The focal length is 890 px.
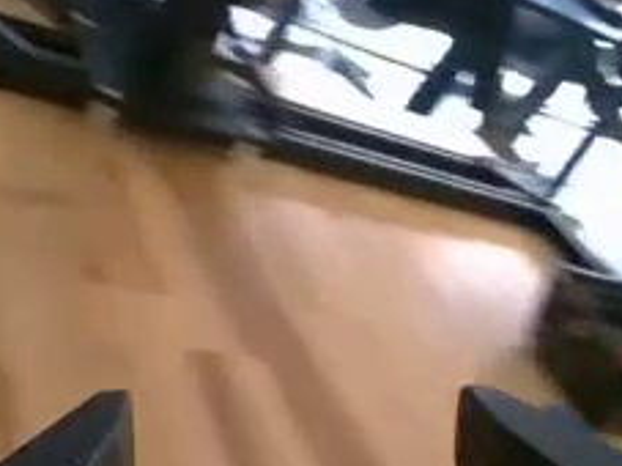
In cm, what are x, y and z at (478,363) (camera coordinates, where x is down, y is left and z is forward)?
(8.0, -10.1, 55.4)

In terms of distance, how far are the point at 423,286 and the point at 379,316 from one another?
73 mm

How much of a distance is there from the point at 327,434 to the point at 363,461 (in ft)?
0.07

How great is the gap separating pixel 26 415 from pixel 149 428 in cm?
5.3

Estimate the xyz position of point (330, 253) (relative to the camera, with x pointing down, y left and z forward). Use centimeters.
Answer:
(1.4, -1.1, 57.7)

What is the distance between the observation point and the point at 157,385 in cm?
39.0

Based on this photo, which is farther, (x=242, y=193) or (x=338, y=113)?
(x=338, y=113)

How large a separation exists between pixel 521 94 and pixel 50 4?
117.54 inches

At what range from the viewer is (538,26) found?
10.733ft

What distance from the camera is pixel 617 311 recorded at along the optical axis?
0.64 meters

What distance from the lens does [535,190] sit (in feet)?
2.73

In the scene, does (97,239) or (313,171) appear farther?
(313,171)

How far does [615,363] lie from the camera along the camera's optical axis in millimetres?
541

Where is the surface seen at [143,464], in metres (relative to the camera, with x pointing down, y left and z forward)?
(0.093, 0.067, 0.347)

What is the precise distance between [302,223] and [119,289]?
188 mm

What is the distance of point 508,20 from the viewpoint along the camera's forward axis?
3177 millimetres

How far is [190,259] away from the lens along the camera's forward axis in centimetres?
49.1

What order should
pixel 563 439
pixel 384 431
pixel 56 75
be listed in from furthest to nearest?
pixel 56 75 > pixel 384 431 > pixel 563 439

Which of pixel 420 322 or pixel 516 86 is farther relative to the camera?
pixel 516 86

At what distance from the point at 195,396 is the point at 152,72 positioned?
27.5 cm

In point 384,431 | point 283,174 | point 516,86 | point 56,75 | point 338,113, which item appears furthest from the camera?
point 516,86

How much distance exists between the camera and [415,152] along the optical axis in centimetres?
77.4

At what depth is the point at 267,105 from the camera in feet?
2.19
